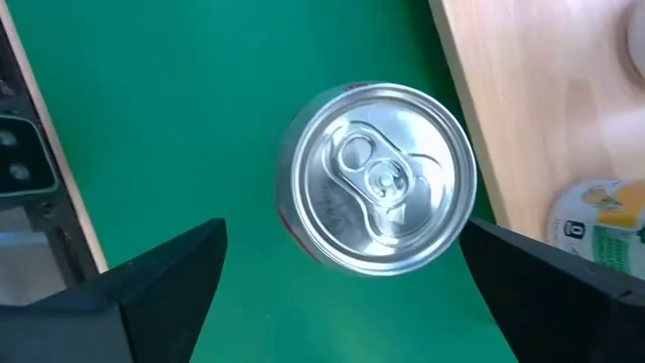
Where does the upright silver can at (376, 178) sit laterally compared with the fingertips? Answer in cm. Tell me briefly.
That's 0.9 cm right.
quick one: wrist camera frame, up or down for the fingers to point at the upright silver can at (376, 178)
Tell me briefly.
Nudge it up.
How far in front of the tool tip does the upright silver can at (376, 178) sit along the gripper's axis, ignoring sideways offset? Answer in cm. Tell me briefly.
Something like 1.5 cm.
